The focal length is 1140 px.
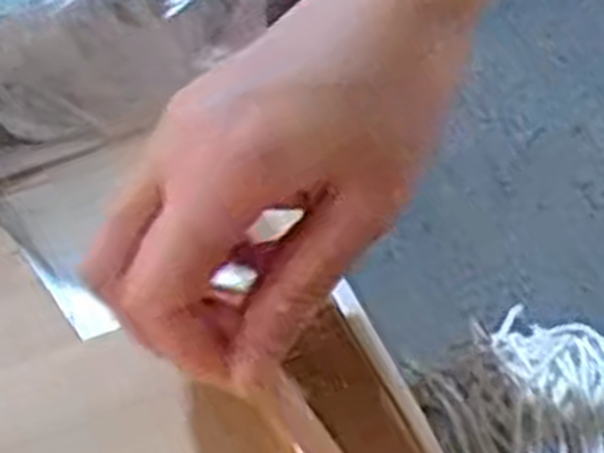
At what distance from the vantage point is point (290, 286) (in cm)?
30.8

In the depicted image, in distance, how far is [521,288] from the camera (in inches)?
46.85

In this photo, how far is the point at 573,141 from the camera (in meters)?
1.358

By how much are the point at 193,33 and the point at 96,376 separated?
0.121 m

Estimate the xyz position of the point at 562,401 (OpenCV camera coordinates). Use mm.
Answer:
(95, 64, 414)

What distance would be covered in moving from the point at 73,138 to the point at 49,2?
53 millimetres

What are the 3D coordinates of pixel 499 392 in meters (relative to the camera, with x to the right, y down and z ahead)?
(0.074, 0.062, 0.431)

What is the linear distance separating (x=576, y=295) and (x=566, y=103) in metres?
0.294

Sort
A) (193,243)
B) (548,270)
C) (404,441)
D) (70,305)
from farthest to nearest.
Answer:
(548,270) → (70,305) → (404,441) → (193,243)

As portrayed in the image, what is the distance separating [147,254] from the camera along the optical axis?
295 millimetres

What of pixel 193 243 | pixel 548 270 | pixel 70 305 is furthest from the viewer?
pixel 548 270

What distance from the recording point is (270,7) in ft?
1.287

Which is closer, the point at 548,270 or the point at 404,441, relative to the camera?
the point at 404,441

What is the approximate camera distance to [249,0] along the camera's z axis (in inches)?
15.34

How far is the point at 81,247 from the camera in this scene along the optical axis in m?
0.395

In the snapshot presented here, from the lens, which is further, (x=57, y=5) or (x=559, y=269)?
(x=559, y=269)

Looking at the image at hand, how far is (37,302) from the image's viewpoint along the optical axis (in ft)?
1.231

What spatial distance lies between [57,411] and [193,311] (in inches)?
2.70

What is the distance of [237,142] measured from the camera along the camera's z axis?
0.290 m

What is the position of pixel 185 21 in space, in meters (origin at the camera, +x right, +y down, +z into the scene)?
(-0.040, -0.070, 0.388)

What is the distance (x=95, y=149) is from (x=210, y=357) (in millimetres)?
134

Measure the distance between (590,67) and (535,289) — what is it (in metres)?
0.348

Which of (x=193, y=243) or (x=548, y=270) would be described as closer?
(x=193, y=243)
